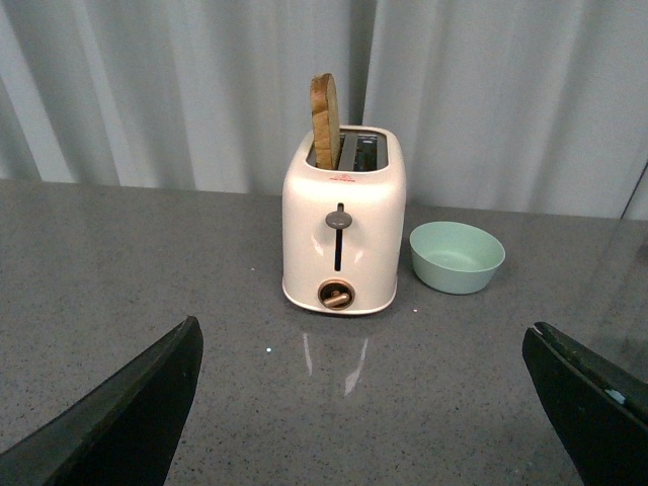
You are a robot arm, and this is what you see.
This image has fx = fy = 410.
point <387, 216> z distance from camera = 38 centimetres
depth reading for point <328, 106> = 41 centimetres
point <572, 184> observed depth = 67 centimetres
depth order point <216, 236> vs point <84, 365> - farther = Point <216, 236>
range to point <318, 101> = 41 centimetres
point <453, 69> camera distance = 59 centimetres
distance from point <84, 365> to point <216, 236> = 26 centimetres
